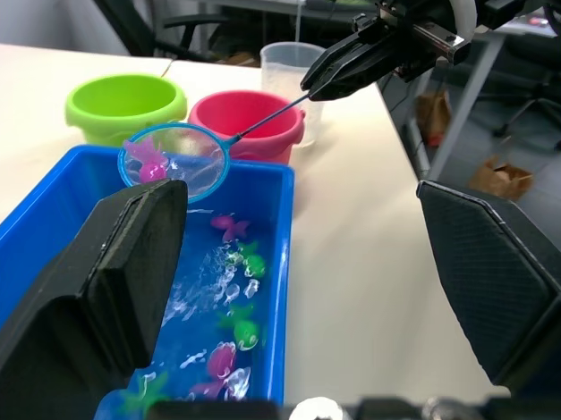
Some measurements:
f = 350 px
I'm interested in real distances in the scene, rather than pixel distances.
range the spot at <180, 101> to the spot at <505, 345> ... 13 inches
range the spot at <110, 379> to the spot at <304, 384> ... 7 inches
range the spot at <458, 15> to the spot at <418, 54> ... 1 inch
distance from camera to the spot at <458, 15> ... 7 inches
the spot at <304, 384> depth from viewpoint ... 9 inches
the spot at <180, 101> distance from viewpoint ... 13 inches
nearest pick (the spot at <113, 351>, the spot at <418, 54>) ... The spot at <113, 351>
